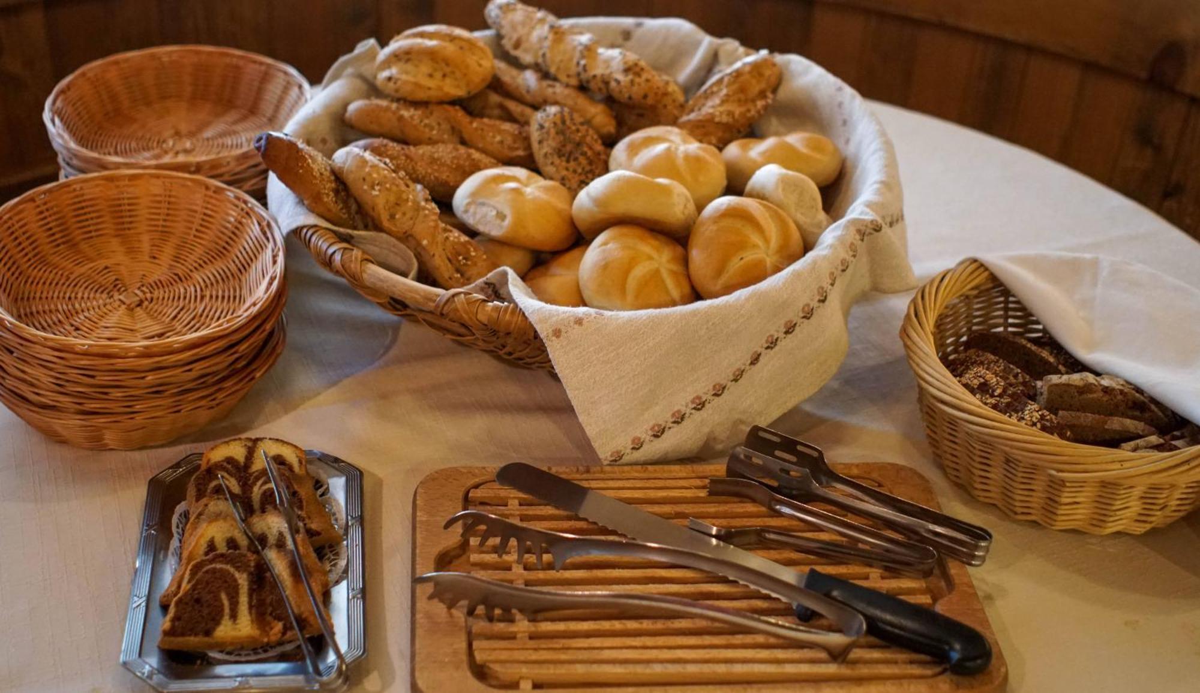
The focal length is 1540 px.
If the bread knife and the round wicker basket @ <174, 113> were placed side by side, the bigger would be the bread knife.
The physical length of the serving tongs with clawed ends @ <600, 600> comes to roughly 261 millimeters.
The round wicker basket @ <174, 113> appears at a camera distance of 1502 millimeters.
